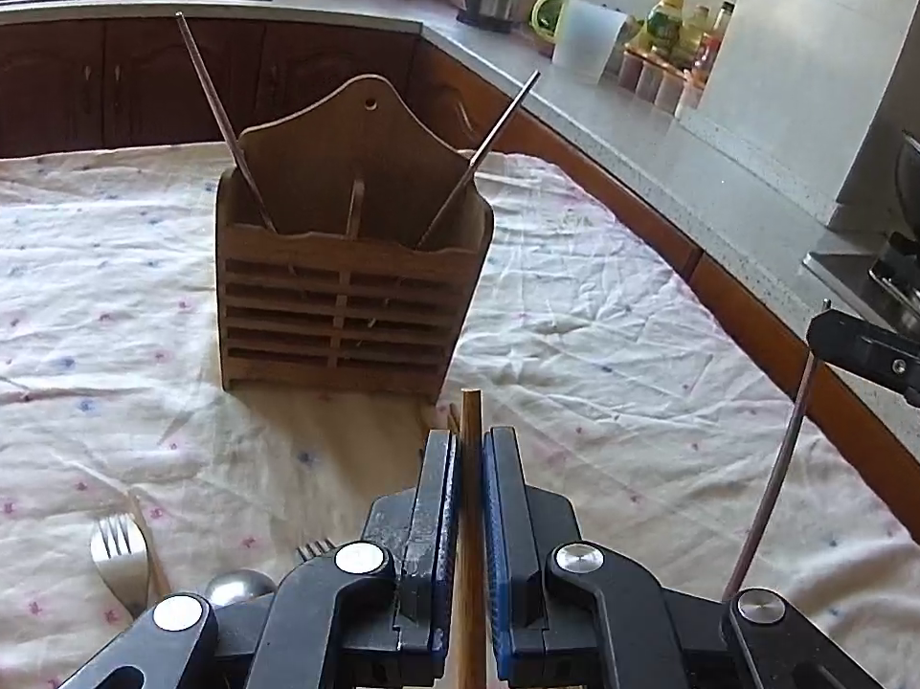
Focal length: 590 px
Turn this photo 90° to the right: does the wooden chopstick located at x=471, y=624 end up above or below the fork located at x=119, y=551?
below
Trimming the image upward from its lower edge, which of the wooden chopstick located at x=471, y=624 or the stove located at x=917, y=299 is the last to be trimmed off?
the stove
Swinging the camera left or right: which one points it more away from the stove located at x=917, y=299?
left
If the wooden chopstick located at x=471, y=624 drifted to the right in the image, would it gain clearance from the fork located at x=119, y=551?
yes
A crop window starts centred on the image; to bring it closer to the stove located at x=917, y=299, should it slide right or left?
right
